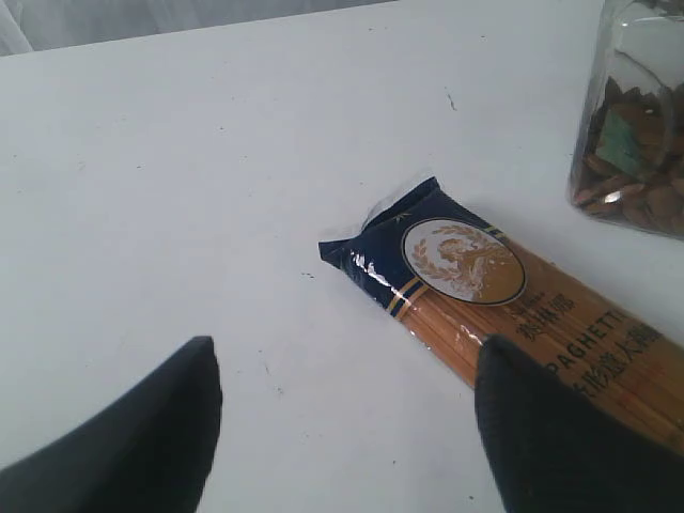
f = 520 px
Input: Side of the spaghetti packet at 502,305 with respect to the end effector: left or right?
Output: right
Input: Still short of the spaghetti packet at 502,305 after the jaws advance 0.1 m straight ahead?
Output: Yes.
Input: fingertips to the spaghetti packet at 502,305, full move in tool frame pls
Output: Right: 0.077 m, down: 0.052 m and forward: 0.128 m.
